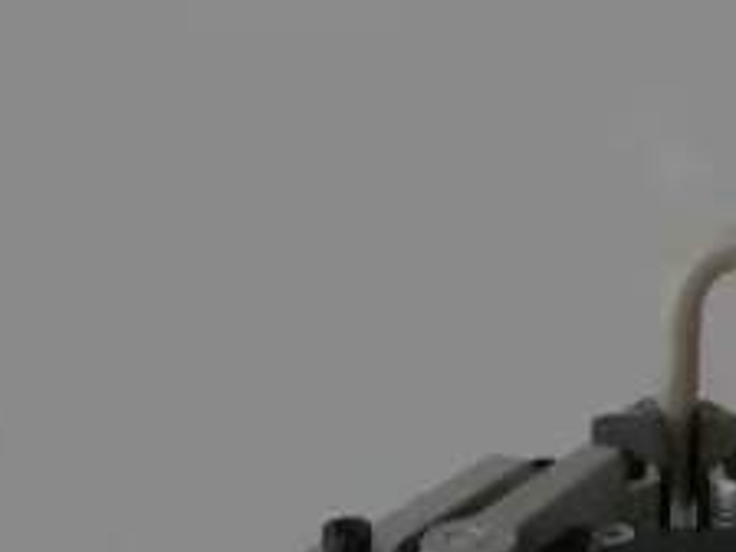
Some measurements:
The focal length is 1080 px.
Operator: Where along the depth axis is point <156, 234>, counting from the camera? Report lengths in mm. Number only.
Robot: 618
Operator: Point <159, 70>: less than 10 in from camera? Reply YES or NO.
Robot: NO.
